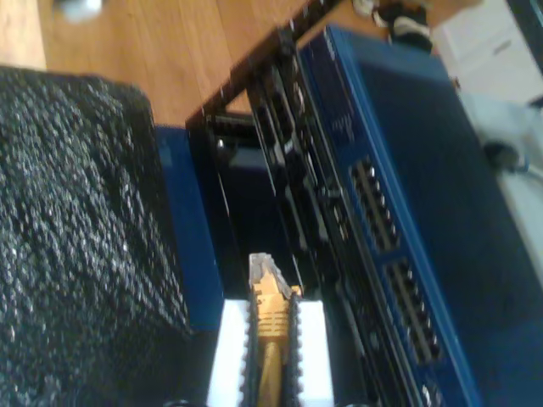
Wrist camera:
far object the spot at pixel (165, 114) vs the spot at pixel (257, 29) ... spot at pixel (257, 29)
point-to-point distance the spot at pixel (257, 29)–the spot at pixel (33, 116) (inches) ... 74.5
the spot at pixel (29, 292) observed depth (inches) ... 17.7
the spot at pixel (398, 271) camera range (inches) ... 18.0
depth to the spot at pixel (336, 253) (inches) ... 19.4
